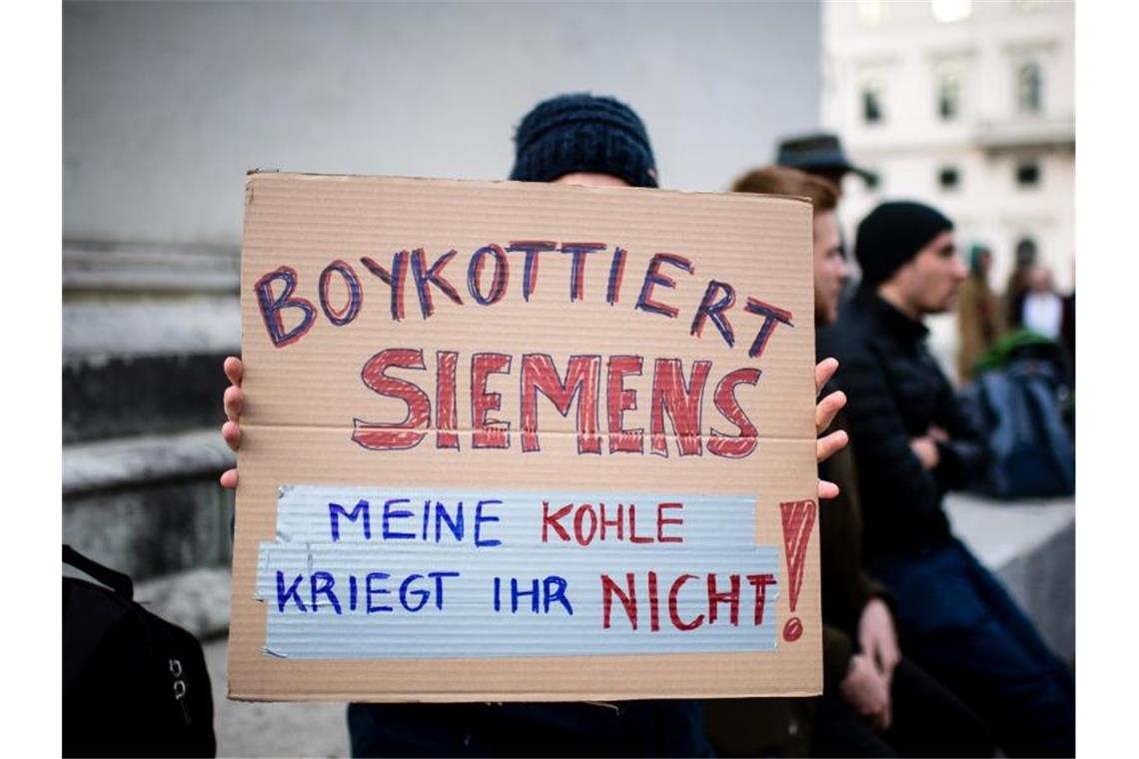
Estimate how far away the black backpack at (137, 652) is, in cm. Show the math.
Edges: (68, 544), (68, 758)
True size ~ 28.5 cm
Size in the image = 758 - 544 = 214 px
Focal length ~ 1060 px
Depth = focal length * true size / size in the image = 1060 * 28.5 / 214 = 141.2 cm
